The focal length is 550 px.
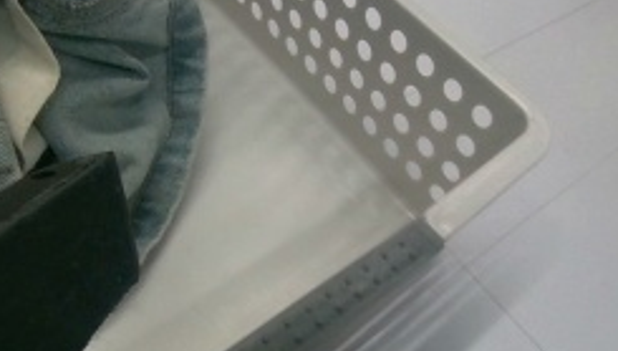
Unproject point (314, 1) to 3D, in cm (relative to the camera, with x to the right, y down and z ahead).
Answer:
(0.3, -7.5, 24.6)

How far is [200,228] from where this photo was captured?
23.3cm

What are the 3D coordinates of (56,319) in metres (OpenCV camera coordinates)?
(-0.032, 0.019, 0.072)

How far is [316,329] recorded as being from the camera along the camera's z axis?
125 mm

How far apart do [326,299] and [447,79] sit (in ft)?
0.349

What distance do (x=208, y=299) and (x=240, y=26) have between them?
157mm

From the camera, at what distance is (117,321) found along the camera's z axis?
207 millimetres

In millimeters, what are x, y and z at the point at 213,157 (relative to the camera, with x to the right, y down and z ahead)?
(-43, -8, 256)

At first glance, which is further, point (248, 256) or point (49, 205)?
point (248, 256)

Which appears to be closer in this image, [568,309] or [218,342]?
[218,342]

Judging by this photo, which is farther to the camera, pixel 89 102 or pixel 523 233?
pixel 523 233

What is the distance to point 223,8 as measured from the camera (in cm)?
31.3

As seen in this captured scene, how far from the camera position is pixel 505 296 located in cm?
22.9

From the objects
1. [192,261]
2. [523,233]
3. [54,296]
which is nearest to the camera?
[54,296]

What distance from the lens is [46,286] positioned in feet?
0.232

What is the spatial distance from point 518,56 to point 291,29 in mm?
146

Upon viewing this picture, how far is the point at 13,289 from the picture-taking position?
0.215 feet

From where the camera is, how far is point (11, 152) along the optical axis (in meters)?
0.165

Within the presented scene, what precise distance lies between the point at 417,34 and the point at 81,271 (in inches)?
6.27

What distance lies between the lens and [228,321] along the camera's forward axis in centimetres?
21.1

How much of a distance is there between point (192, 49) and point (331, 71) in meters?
0.062

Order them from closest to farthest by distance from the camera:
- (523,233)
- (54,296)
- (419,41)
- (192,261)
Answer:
(54,296) → (419,41) → (192,261) → (523,233)

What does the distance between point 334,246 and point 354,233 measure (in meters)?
0.011
